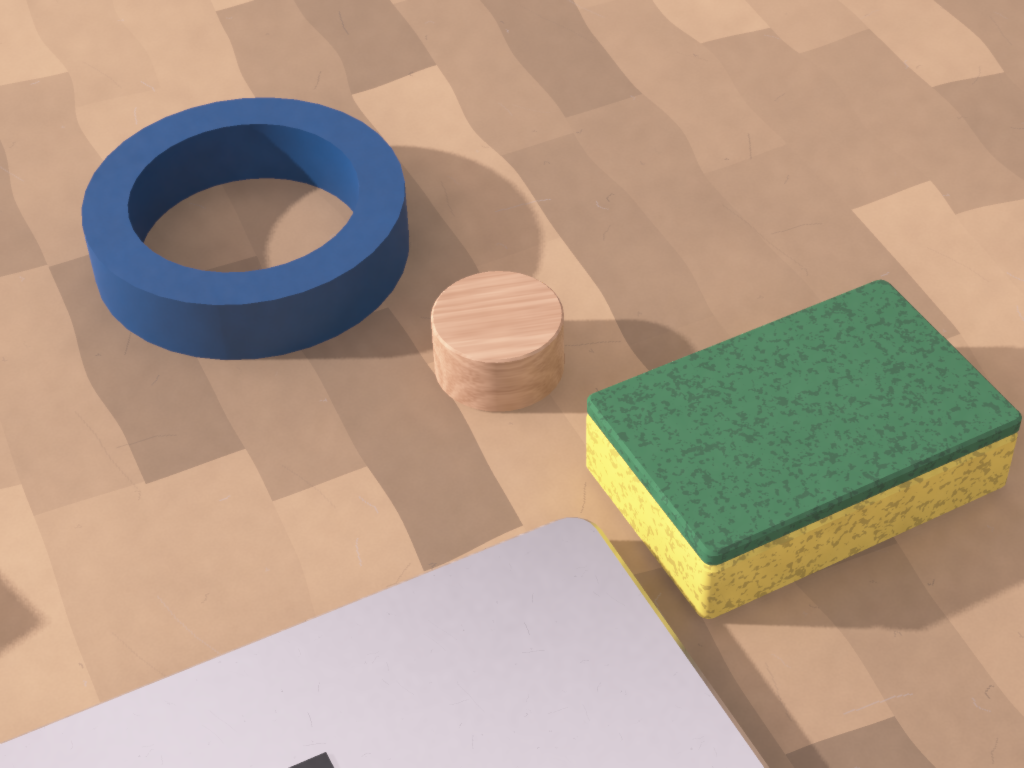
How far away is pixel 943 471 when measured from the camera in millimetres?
528

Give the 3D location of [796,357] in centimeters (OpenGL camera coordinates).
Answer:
(8.3, 0.8, -55.0)

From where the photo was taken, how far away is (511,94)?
2.271ft

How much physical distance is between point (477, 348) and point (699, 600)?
0.11 meters

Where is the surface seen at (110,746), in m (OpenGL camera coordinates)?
(-0.103, -0.093, -0.482)

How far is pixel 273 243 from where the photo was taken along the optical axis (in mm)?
636

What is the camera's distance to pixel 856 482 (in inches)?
20.27

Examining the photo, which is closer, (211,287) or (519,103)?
(211,287)

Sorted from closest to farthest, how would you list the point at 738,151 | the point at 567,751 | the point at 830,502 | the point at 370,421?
the point at 567,751
the point at 830,502
the point at 370,421
the point at 738,151

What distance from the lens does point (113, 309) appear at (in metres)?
0.61

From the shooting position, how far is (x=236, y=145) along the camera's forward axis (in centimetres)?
64.9

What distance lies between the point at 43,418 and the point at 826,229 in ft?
0.87

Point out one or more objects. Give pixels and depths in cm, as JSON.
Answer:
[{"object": "cylinder", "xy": [498, 340], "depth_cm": 56.8}]

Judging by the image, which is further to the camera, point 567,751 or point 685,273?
point 685,273

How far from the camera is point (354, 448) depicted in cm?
56.9

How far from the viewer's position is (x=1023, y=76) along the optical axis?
0.69m

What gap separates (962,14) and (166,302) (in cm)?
33.3

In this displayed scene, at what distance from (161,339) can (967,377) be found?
0.25 metres
